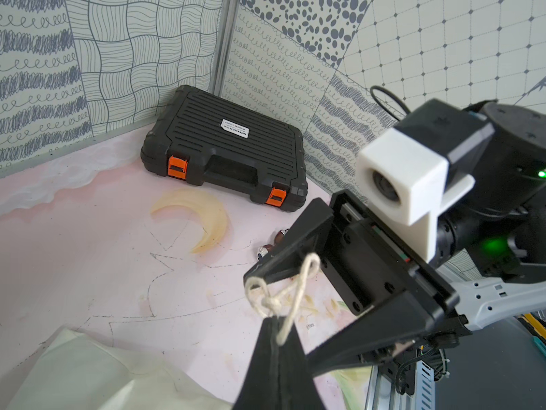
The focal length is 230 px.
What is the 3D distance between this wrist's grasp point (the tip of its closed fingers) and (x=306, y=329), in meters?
0.382

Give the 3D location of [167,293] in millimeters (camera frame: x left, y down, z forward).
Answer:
(173, 136, 388)

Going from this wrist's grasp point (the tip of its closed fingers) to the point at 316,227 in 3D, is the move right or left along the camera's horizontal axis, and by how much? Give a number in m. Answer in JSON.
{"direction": "right", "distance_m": 0.030}

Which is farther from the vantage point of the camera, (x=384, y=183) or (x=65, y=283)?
(x=65, y=283)

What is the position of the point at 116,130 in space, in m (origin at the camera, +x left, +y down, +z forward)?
(0.381, -0.170, 0.567)

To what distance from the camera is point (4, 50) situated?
0.337m

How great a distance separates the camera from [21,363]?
0.290 m

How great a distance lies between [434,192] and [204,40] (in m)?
0.740

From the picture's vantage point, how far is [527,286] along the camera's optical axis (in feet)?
1.091

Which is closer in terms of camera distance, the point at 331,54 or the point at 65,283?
the point at 65,283

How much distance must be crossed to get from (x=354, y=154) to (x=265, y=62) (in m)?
0.366

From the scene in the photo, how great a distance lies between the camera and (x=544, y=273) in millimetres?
187

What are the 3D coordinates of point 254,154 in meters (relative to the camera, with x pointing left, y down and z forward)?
(0.045, -0.116, 0.557)

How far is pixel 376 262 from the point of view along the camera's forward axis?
149 mm

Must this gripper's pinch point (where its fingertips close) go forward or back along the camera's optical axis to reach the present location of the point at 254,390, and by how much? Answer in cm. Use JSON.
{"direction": "back", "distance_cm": 3.4}

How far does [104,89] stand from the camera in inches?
19.27

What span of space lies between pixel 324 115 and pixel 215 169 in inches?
14.02

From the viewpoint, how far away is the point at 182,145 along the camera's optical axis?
484 mm

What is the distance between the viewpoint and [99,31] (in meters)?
0.419

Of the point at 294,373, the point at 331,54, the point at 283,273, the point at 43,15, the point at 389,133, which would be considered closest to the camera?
the point at 294,373

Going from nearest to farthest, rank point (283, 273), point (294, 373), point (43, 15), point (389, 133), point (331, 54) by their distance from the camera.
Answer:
point (294, 373) < point (389, 133) < point (283, 273) < point (43, 15) < point (331, 54)

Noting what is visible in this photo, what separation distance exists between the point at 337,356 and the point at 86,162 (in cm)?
56.2

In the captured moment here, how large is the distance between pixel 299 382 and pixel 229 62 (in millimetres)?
832

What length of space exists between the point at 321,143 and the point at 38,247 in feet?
2.187

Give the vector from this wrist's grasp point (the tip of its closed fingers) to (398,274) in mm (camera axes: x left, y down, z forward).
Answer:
(-74, -9, 42)

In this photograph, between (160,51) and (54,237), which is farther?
(160,51)

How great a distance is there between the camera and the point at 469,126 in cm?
9.3
